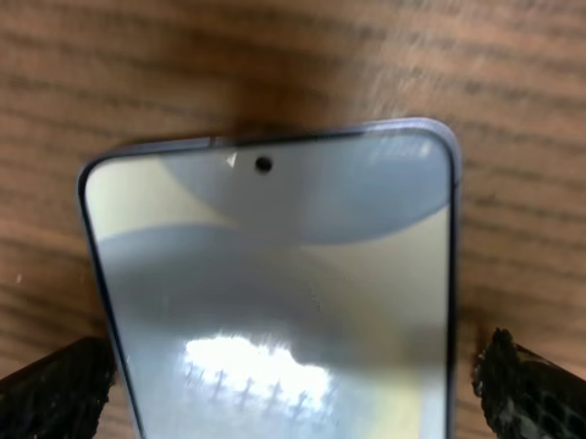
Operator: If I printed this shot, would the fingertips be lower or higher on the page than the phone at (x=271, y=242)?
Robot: Lower
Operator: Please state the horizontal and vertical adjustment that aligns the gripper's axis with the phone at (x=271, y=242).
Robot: 0.006 meters left and 0.028 meters up
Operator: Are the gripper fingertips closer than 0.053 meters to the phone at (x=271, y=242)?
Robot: Yep
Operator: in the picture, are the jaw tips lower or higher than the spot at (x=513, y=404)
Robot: Higher
